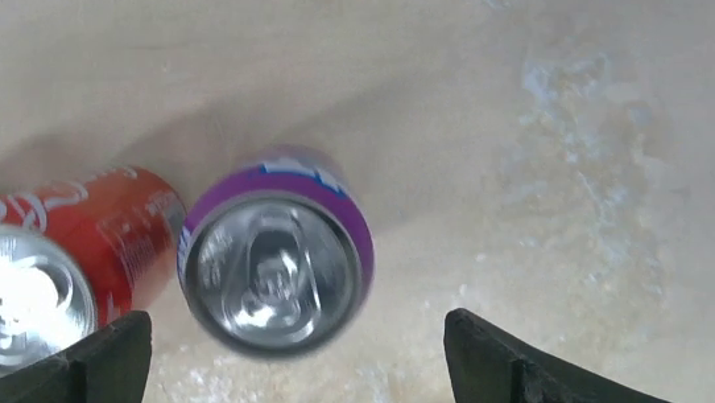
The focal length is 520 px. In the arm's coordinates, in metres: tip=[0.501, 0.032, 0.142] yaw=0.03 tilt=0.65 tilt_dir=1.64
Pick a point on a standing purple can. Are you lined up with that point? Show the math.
Standing purple can: pixel (273, 272)
Spot straight below the gripper: (299, 308)
Gap right in the image ≈ -0.008 m
Gap up in the image ≈ 0.011 m
Image right, in the arm's axes = (cos(yaw), sin(yaw)) = (cos(0.03), sin(0.03)) = (1.000, 0.030)
Image up, in the arm's axes = (-sin(yaw), cos(yaw)) = (-0.030, 1.000)
Move = gap right * image right + gap up * image up = -0.008 * (1.000, 0.030) + 0.011 * (-0.030, 1.000) = (-0.008, 0.011) m
New position = tip + move = (0.501, 0.032) + (-0.008, 0.011) = (0.493, 0.043) m
Distance to move = sqrt((-0.008)^2 + 0.011^2) = 0.014 m
Lined up (within 0.02 m)? 0.014 < 0.02, so yes
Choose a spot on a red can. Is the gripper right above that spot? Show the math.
Red can: pixel (3, 293)
Spot straight below the gripper: (299, 308)
Gap right in the image ≈ -0.091 m
Gap up in the image ≈ 0.005 m
Image right, in the arm's axes = (cos(yaw), sin(yaw)) = (cos(0.03), sin(0.03)) = (1.000, 0.030)
Image up, in the arm's axes = (-sin(yaw), cos(yaw)) = (-0.030, 1.000)
Move = gap right * image right + gap up * image up = -0.091 * (1.000, 0.030) + 0.005 * (-0.030, 1.000) = (-0.091, 0.002) m
New position = tip + move = (0.501, 0.032) + (-0.091, 0.002) = (0.410, 0.034) m
Distance to move = sqrt((-0.091)^2 + 0.002^2) = 0.091 m
Lined up (within 0.02 m)? 0.091 >= 0.02, so no
